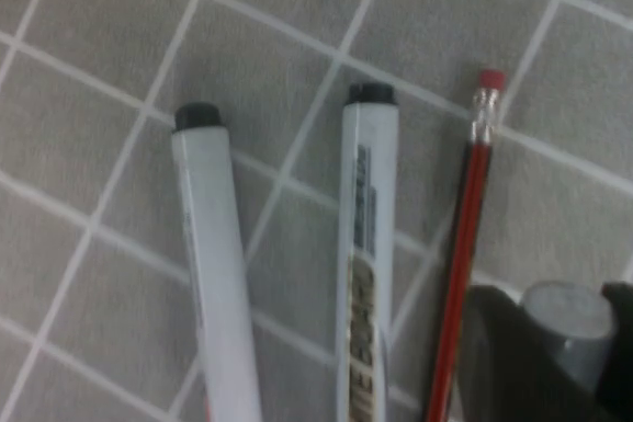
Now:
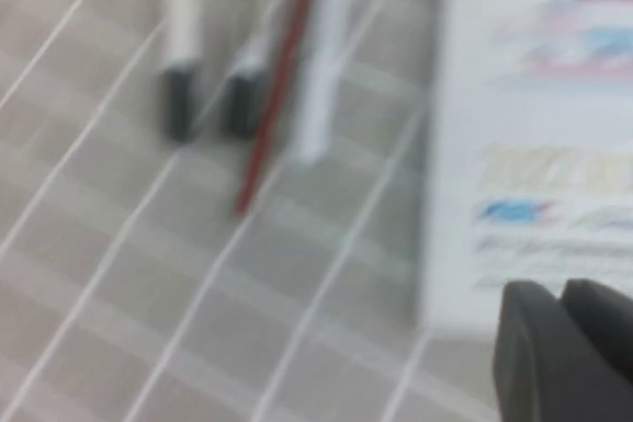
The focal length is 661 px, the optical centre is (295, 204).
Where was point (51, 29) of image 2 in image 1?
[35, 315]
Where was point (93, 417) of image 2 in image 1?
out of view
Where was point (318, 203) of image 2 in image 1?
out of view
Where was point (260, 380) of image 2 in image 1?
out of view
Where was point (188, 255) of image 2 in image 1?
out of view
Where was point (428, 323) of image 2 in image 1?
out of view
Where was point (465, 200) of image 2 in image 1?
out of view
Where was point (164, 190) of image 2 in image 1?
out of view
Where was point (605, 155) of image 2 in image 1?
out of view
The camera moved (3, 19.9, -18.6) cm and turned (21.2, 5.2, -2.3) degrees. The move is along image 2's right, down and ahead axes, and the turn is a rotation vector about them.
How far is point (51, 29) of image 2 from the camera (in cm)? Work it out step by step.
In image 1: (35, 315)
Lens distortion: small
Without the rotation = (35, 315) rotated by (-21.2, -5.2, 2.3) degrees = (-94, 595)
Parallax in y = 595 - 29 = 566 px
Pixels from centre = 595 - 204 = 391 px
Depth = (focal length × move down - pixels from centre × move ahead) / parallax = (661 × 19.9 - 391 × (-18.6)) / 566 = (13153.9 - (-7272.6)) / 566 = 20426.5 / 566 = 36.1 cm
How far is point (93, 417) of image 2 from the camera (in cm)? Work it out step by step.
In image 1: out of view, so can't triangulate
Depth ≈ 28.5 cm
